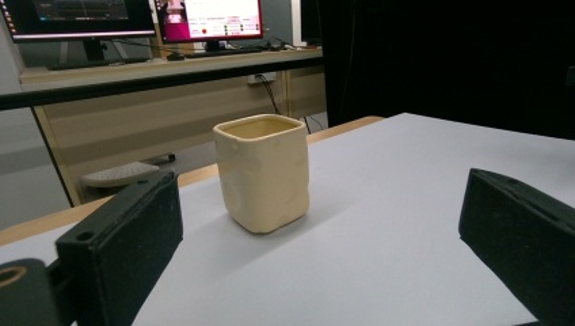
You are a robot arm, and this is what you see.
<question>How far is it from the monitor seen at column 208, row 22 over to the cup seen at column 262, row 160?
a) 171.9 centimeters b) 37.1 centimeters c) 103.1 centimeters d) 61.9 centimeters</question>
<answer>a</answer>
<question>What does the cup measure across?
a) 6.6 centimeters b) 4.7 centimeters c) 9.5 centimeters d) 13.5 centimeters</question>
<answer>c</answer>
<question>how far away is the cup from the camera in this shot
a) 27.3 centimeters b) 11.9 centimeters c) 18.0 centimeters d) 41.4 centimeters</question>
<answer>a</answer>
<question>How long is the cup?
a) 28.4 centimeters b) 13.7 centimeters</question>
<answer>b</answer>
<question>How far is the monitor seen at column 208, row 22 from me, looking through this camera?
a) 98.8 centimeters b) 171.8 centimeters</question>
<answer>b</answer>
